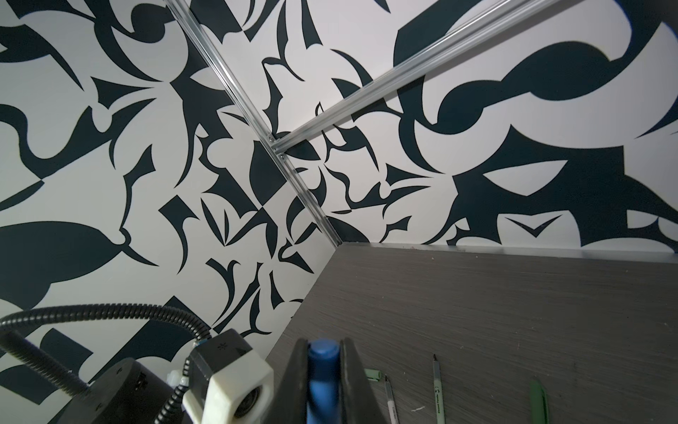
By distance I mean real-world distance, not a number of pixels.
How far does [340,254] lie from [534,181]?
21.97 inches

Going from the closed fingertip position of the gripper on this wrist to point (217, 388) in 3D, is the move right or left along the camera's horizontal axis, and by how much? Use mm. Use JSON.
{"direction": "left", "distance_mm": 55}

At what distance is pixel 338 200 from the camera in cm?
79.9

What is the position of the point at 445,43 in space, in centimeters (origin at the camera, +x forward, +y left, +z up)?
(35.3, -18.1, 23.7)

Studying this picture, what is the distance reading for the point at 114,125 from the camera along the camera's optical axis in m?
0.547

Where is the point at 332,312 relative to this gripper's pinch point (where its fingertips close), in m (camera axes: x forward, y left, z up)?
(0.566, -0.024, -0.207)

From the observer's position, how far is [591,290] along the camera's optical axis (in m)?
0.381

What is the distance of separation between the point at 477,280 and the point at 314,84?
1.787 ft

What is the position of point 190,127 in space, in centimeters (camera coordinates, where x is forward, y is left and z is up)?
(64.8, 36.2, 22.1)

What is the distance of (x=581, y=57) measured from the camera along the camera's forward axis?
0.311 metres

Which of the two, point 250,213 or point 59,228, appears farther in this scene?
point 250,213

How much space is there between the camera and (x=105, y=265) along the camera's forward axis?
52.3cm

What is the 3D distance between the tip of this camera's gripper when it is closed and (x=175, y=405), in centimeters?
14.0

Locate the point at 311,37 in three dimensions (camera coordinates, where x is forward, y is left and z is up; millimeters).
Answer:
(491, 24, 342)

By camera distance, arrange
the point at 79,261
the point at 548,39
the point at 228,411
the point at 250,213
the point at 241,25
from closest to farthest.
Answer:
the point at 228,411 → the point at 548,39 → the point at 79,261 → the point at 241,25 → the point at 250,213

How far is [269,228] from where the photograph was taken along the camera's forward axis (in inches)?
30.80

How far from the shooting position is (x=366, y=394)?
65 mm

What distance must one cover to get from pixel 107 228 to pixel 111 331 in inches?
8.38

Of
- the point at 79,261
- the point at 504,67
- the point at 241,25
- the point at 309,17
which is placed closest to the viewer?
the point at 504,67

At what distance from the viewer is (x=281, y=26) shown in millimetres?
512

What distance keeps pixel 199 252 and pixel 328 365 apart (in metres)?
0.659

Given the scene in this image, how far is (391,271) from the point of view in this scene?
651 millimetres

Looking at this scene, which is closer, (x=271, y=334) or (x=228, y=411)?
(x=228, y=411)

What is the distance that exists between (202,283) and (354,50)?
0.640 meters

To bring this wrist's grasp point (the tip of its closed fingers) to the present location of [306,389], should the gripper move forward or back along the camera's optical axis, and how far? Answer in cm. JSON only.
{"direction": "back", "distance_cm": 2.2}

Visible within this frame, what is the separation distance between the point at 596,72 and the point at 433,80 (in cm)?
20.2

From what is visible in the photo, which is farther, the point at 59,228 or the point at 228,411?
the point at 59,228
